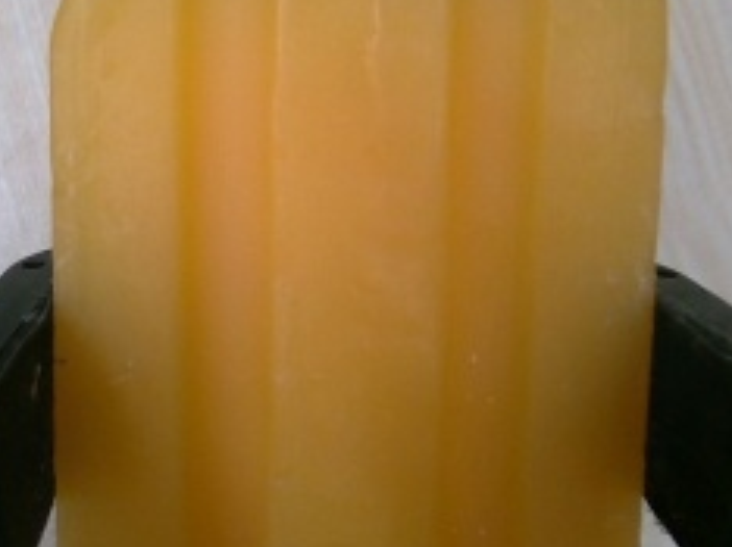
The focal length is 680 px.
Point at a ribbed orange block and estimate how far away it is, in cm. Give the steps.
Position in the image: (358, 110)
Edges: (57, 273), (652, 273)
Span in the image = 652 - 57 = 595 px
Physical span ≈ 6.5 cm
Distance = focal length · physical span / span in the image = 680 · 6.5 / 595 = 7.4 cm
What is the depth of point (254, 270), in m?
0.071
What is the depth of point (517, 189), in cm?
7.1
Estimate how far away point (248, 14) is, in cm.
6.9
